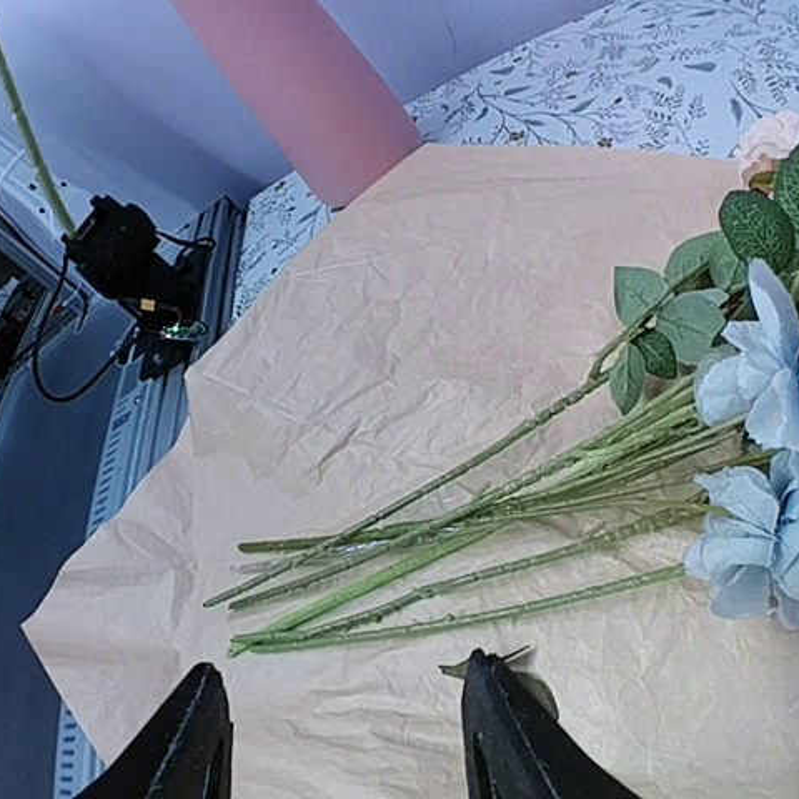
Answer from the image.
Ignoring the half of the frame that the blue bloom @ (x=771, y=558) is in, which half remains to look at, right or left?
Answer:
left
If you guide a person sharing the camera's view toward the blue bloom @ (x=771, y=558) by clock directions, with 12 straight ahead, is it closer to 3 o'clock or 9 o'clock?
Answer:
3 o'clock
